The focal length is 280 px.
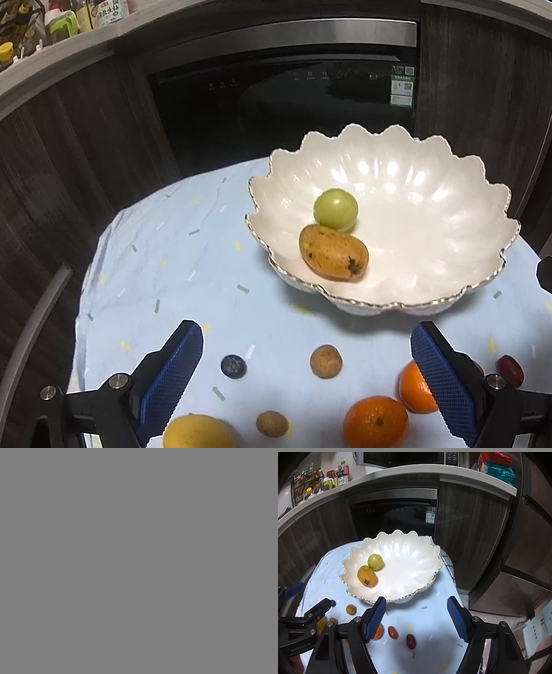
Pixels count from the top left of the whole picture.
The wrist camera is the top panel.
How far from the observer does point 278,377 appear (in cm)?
20.9

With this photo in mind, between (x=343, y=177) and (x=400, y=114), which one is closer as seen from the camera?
(x=343, y=177)

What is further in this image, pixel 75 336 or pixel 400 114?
pixel 400 114

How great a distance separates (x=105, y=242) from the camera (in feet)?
1.200

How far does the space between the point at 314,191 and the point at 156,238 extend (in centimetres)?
21.9

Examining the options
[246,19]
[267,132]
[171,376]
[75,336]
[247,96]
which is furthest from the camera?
[267,132]

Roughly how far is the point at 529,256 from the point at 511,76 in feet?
1.197

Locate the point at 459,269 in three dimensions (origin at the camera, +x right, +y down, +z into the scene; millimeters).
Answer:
(179, 42, 233)

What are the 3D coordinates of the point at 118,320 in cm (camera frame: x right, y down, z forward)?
(-18.0, 10.3, 26.9)

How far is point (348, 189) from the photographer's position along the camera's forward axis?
1.179 feet

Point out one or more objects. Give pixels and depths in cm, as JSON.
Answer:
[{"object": "small yellow mango", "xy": [332, 252], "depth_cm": 24.5}, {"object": "blueberry", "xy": [233, 365], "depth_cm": 21.3}, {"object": "white scalloped bowl", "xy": [428, 190], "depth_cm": 32.6}, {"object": "pale blue patterned cloth", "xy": [162, 255], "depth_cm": 33.6}, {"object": "green round fruit", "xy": [335, 210], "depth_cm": 28.3}]

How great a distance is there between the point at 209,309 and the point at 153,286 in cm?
8.4

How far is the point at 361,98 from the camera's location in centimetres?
48.8

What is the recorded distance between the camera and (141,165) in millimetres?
658

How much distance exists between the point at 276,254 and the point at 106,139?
53.1 cm

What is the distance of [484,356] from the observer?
0.176 m

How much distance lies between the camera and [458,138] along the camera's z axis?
47.0 cm

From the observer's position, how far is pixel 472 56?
348mm
